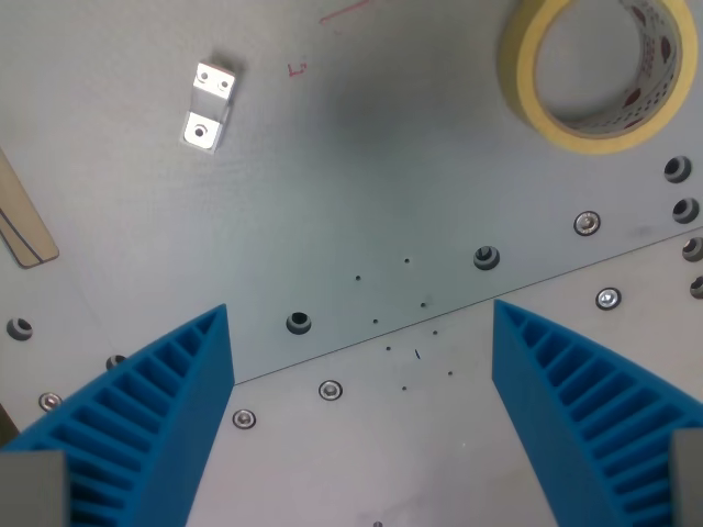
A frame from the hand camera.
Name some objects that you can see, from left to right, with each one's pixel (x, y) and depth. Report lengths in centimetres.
- brown wooden strip: [22, 230]; 43.9 cm
- silver metal bracket: [213, 86]; 37.9 cm
- yellow masking tape roll: [667, 68]; 37.4 cm

